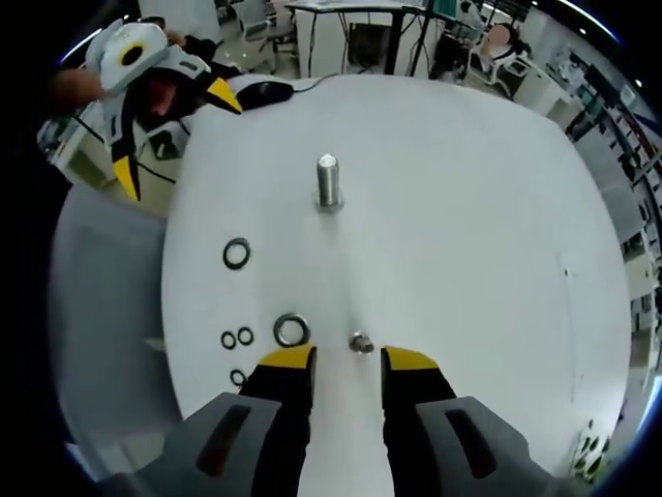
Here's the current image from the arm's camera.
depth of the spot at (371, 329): 19.5cm
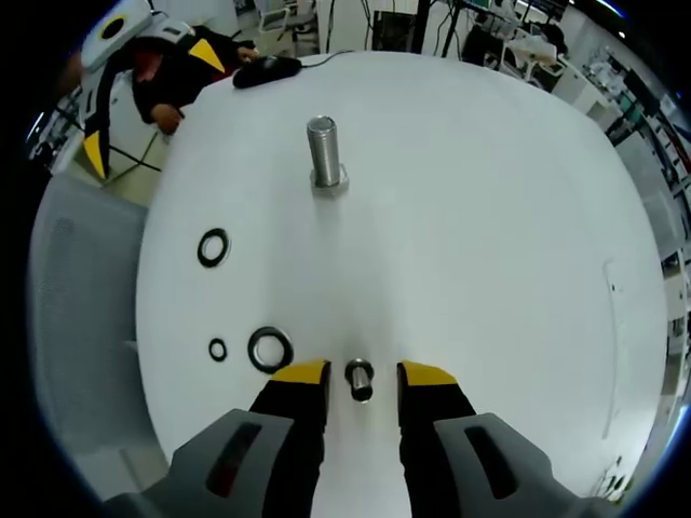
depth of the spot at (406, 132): 21.0cm
